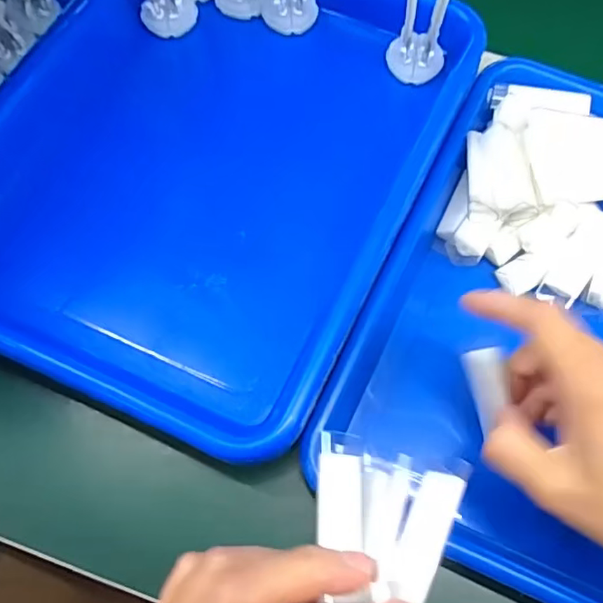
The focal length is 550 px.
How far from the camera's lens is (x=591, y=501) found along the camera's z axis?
0.210m

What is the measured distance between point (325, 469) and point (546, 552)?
157mm

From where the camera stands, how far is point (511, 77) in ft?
1.281

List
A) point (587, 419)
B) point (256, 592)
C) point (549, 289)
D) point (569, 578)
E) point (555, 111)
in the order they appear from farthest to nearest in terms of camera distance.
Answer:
point (555, 111), point (549, 289), point (569, 578), point (587, 419), point (256, 592)

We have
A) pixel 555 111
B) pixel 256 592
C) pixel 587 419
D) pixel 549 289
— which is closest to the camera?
pixel 256 592

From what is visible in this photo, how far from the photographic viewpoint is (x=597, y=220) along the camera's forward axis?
0.341m

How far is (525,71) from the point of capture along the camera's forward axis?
390 millimetres

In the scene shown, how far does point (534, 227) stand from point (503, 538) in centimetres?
19.4

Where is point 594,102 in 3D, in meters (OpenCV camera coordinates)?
(0.198, -0.131, 0.373)

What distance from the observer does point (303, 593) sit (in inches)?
6.69

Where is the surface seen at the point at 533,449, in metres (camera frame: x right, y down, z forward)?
(0.104, 0.067, 0.232)

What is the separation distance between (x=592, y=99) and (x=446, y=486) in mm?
297

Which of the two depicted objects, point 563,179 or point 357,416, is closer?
point 357,416

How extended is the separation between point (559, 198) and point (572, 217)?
15 millimetres

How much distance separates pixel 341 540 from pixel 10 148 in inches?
12.22

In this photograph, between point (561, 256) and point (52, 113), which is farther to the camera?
point (52, 113)

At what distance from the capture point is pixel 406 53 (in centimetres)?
37.9

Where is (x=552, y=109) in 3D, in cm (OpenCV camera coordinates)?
(16.9, -12.6, 37.2)

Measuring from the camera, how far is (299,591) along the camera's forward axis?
169 millimetres

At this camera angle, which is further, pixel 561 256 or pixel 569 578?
pixel 561 256

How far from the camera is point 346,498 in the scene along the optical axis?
0.209m

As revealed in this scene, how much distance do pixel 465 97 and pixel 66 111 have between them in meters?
0.260

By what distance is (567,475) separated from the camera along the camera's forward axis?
21.9 cm
